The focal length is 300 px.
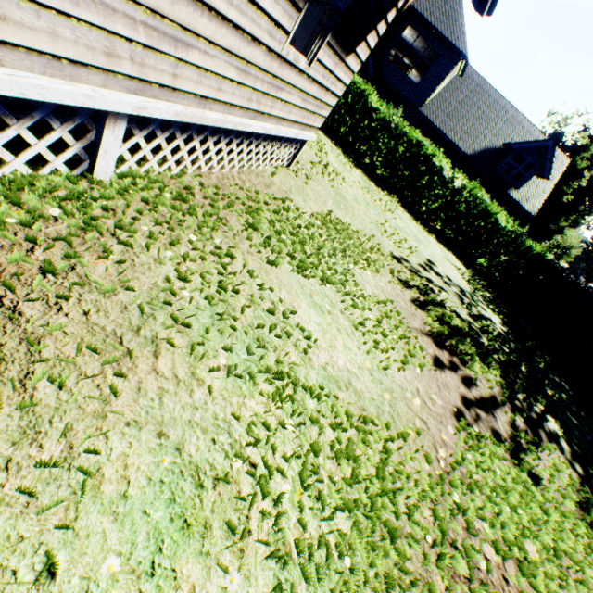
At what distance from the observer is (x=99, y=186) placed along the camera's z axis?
9.52 ft

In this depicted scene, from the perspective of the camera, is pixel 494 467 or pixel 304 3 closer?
pixel 304 3

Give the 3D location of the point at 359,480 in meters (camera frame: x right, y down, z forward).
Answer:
(0.52, 1.50, 2.42)

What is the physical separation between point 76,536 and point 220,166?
4.60 metres

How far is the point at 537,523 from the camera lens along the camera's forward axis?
11.2ft

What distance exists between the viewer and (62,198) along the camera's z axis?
2.50 m

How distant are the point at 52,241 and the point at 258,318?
1754 mm

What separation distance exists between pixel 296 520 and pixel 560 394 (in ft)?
31.1

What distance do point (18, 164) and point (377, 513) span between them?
12.9 ft

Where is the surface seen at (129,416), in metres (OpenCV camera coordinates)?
(-1.03, 0.74, 1.82)

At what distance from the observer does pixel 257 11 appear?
2945 mm

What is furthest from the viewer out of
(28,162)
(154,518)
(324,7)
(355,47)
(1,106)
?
(324,7)

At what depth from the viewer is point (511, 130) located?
21.5 metres

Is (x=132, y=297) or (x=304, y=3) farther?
(x=304, y=3)

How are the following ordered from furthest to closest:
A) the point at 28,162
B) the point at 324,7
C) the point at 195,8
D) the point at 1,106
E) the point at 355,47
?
the point at 324,7
the point at 355,47
the point at 28,162
the point at 195,8
the point at 1,106

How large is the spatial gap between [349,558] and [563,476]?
197 inches

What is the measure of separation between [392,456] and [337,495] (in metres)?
0.91

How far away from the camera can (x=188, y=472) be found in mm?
1828

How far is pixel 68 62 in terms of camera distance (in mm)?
2010

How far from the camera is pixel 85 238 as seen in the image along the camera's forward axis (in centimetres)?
240

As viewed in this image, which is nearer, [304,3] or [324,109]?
[304,3]

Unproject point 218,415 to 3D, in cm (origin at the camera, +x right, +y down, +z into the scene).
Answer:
(-57, 86, 215)

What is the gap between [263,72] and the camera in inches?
146
